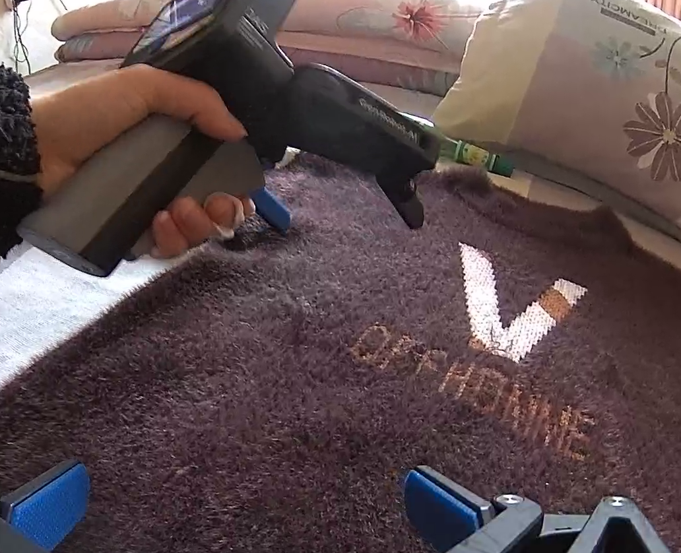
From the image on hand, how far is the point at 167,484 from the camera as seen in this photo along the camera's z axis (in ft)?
0.647

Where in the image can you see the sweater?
[299, 376]

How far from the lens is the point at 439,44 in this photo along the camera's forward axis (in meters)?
0.769

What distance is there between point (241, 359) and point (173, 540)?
11.3 centimetres

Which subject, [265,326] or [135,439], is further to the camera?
[265,326]

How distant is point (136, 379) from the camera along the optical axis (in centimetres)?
24.7

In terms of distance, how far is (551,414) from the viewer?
0.849 feet

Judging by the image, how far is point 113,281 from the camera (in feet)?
1.098

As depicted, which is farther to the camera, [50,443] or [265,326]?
[265,326]

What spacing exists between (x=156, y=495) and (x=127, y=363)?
0.090 m

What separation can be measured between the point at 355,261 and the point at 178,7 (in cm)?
21.3

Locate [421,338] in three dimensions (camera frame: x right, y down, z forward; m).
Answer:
(0.050, 0.037, 0.299)

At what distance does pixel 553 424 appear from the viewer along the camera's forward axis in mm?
253

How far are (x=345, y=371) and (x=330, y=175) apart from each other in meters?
0.259

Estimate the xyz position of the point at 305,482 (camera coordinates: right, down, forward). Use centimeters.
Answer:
(-1.4, 9.2, 20.8)

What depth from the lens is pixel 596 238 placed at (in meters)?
0.424

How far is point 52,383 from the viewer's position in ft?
0.770

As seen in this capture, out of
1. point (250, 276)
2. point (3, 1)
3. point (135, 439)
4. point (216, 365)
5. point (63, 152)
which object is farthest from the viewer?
point (3, 1)
